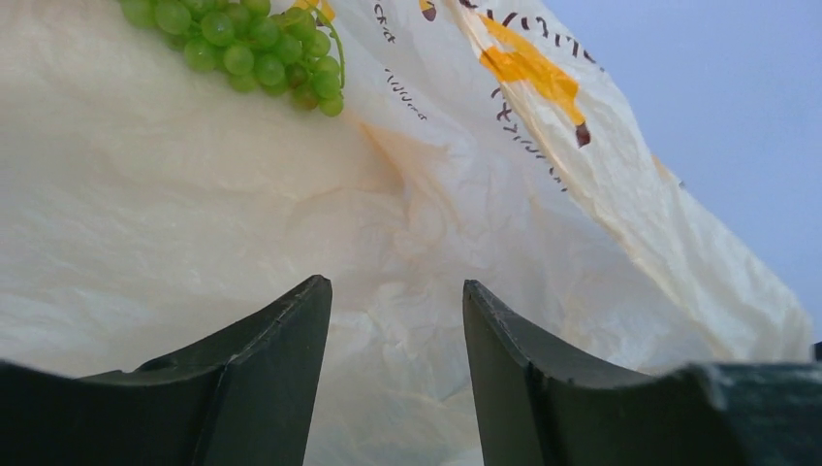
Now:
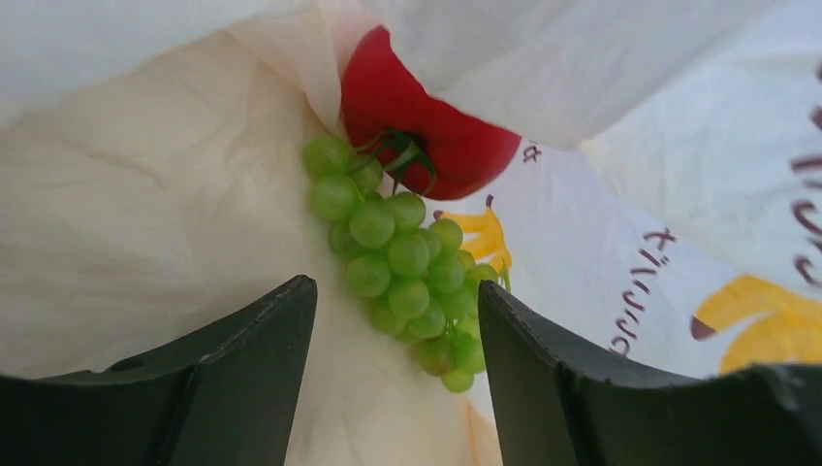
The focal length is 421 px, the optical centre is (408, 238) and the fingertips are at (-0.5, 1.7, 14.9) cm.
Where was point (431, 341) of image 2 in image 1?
[296, 87]
